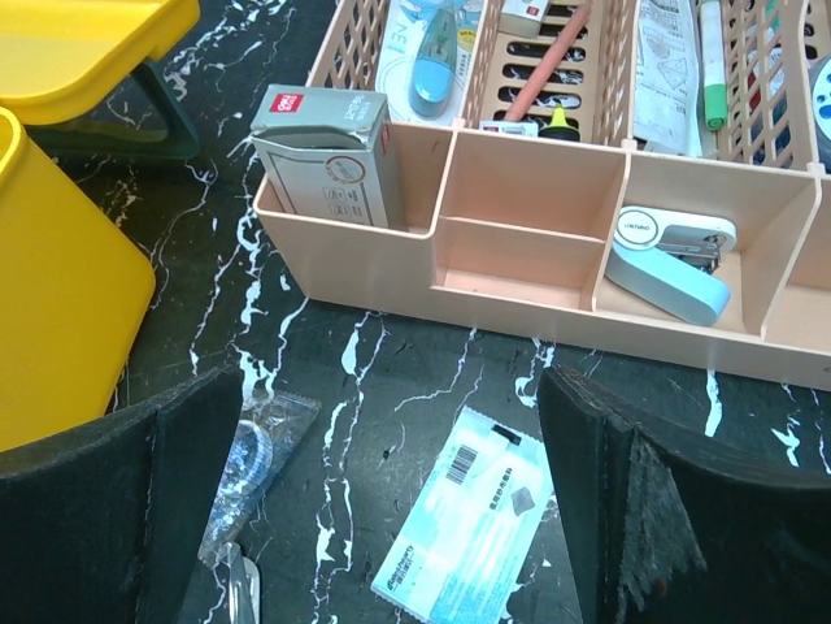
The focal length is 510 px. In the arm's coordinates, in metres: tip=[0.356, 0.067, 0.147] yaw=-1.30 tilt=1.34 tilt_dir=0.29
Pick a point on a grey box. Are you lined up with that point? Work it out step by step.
Grey box: pixel (325, 143)
Going straight down, the gripper lands at: (417, 460)
Error right in the picture: about -0.030 m
Error up in the picture: about 0.108 m
Picture right, in the arm's axes = (cos(yaw), sin(yaw)) = (cos(-1.30), sin(-1.30)) = (0.267, -0.964)
Picture up, in the arm's axes = (-sin(yaw), cos(yaw)) = (0.964, 0.267)
Move = error right * picture right + error up * picture up = -0.030 * (0.267, -0.964) + 0.108 * (0.964, 0.267) = (0.096, 0.058) m
Target = tip + move = (0.356, 0.067) + (0.096, 0.058) = (0.452, 0.125) m
Distance to move = sqrt(0.096^2 + 0.058^2) = 0.112 m
Lined up (within 0.02 m)? 0.112 >= 0.02, so no
